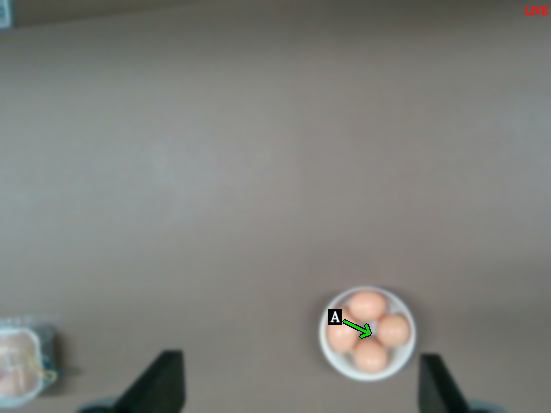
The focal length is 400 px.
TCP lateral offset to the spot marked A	Right: 64mm
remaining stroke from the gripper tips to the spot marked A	349mm
